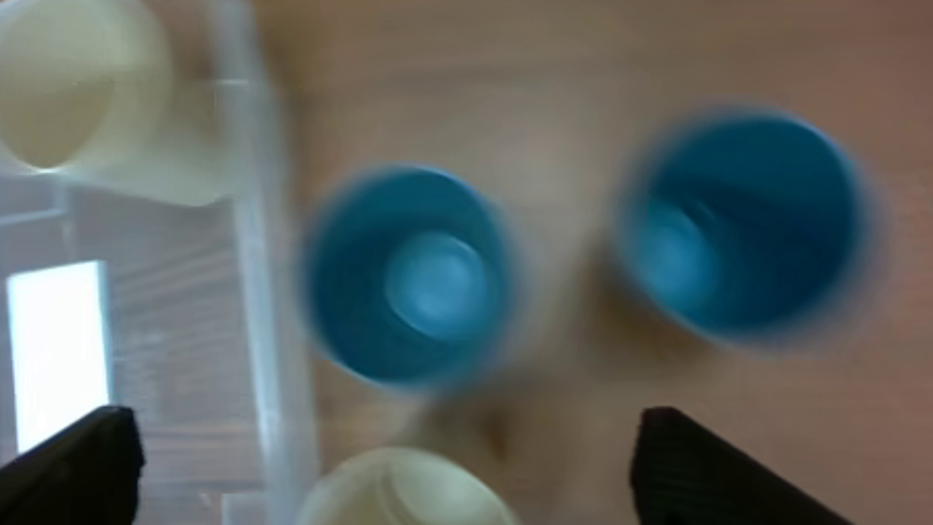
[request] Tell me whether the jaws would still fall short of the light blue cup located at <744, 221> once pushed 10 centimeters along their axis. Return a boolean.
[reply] True
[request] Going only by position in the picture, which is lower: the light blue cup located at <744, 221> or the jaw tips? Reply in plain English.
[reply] In the picture, the jaw tips appear lower than the light blue cup located at <744, 221>.
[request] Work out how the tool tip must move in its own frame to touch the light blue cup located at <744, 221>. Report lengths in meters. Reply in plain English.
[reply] Using the gripper's own axes, the move from the fingertips to the light blue cup located at <744, 221> is 0.19 meters to the right, 0.09 meters down and 0.25 meters forward.
